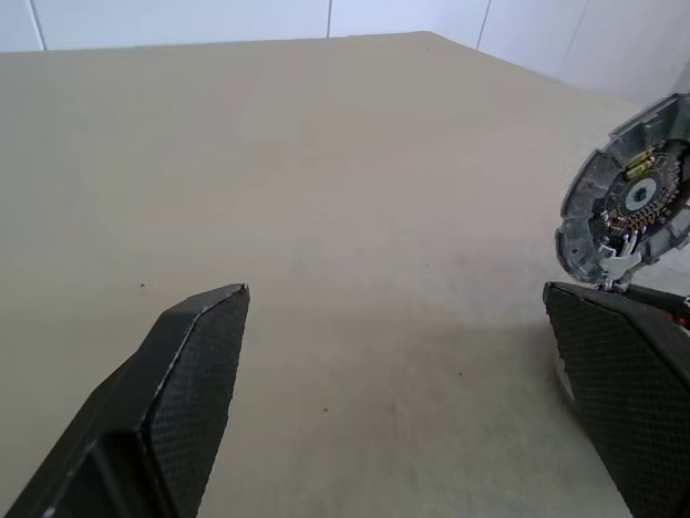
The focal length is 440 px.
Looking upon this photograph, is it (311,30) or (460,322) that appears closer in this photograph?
(460,322)

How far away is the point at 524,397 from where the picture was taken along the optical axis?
0.205 meters

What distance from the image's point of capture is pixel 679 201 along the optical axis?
17.1cm

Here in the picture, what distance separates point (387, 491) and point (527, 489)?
5.7 centimetres

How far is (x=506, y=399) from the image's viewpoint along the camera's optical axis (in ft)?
0.667

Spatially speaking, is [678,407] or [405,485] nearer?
[678,407]

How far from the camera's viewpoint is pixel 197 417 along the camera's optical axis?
0.235 ft

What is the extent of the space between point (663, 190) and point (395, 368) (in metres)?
0.135

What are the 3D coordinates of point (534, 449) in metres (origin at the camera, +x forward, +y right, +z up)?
(0.185, 0.081, -0.082)

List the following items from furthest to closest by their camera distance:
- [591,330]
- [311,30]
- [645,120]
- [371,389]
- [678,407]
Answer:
[311,30]
[371,389]
[645,120]
[591,330]
[678,407]

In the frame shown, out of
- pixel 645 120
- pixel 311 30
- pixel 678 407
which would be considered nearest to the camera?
pixel 678 407

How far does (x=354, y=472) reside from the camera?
0.551 feet

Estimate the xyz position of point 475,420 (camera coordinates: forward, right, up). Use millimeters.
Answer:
(193, 58, -72)

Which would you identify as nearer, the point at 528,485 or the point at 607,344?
the point at 607,344

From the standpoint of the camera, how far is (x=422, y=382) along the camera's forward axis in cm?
20.6

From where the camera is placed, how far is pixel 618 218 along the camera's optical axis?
0.173 m

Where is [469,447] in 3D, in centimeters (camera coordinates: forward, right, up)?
(18.3, 5.3, -8.0)

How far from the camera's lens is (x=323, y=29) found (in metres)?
0.714

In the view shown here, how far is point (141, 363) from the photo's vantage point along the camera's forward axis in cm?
6.6

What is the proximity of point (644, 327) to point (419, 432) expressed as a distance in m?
0.133

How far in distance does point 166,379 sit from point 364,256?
21.4 cm

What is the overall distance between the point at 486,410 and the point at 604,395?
12.7 cm

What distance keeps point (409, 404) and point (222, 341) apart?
0.433 ft
